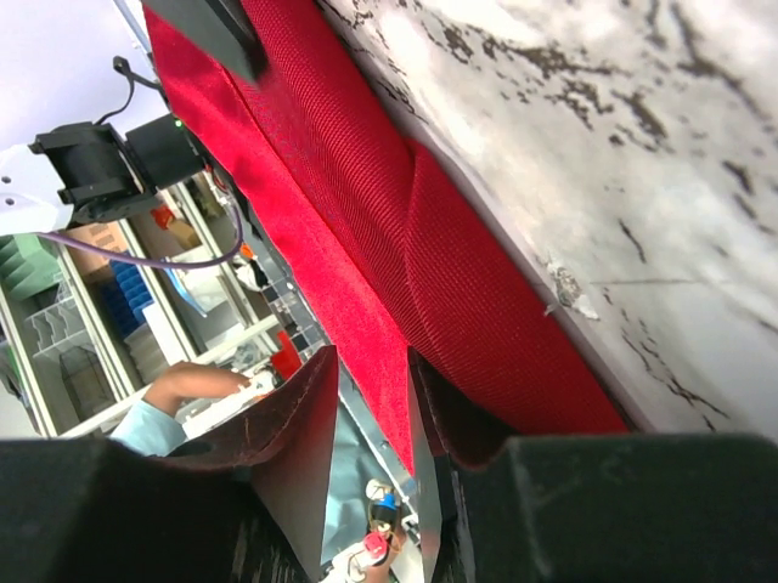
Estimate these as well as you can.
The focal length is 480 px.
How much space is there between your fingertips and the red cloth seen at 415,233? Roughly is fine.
about 81 mm
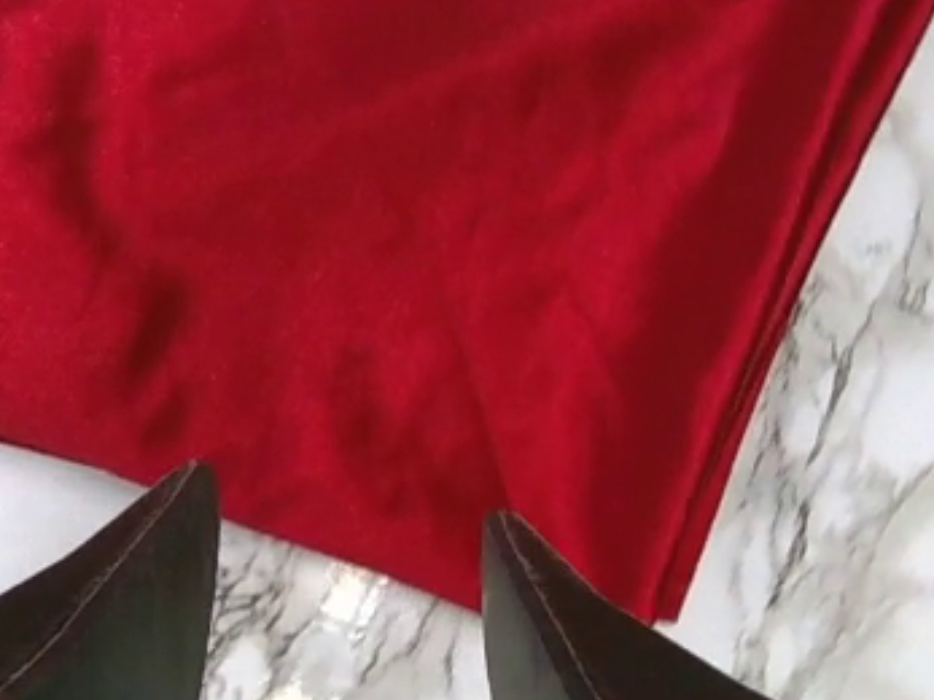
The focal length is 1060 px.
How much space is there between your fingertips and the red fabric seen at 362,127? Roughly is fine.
about 129 mm
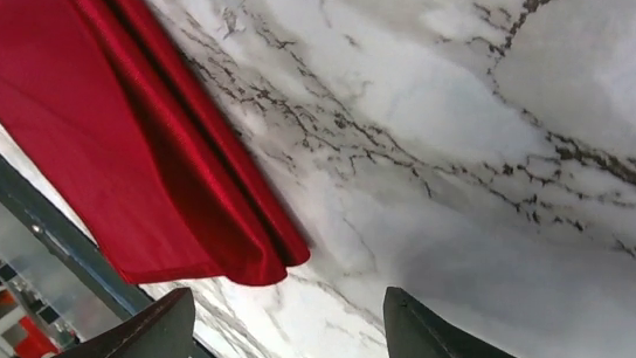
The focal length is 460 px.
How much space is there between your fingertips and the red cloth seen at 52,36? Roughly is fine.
about 149 mm
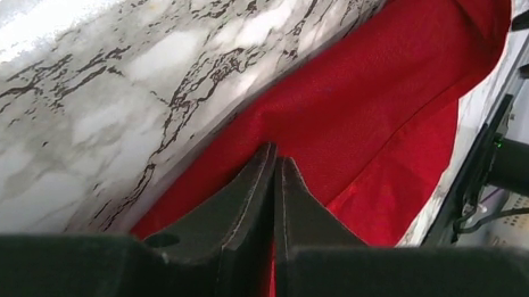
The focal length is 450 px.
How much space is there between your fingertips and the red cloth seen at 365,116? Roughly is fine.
about 64 mm
